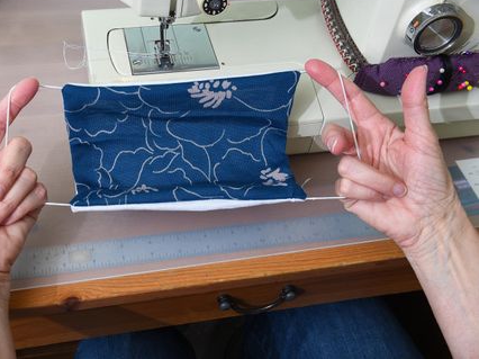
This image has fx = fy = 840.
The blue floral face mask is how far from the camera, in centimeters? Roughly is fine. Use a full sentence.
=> The estimated depth of the blue floral face mask from the camera is 78cm.
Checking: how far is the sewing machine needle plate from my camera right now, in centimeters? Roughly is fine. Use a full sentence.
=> The distance from the camera to the sewing machine needle plate is 83cm.
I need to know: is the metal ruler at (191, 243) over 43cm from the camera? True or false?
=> true
